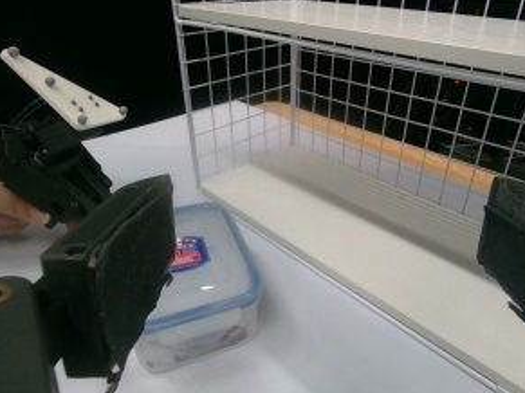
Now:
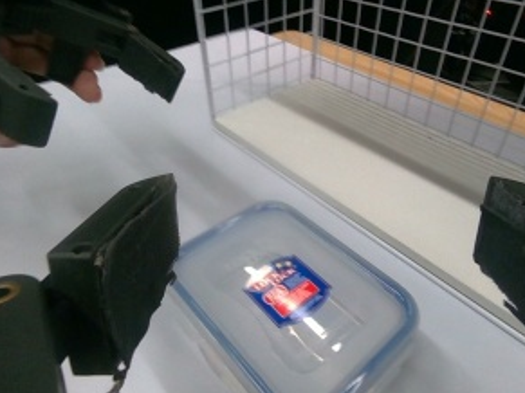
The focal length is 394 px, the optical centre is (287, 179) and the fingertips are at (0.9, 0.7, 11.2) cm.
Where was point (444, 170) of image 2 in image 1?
[413, 227]
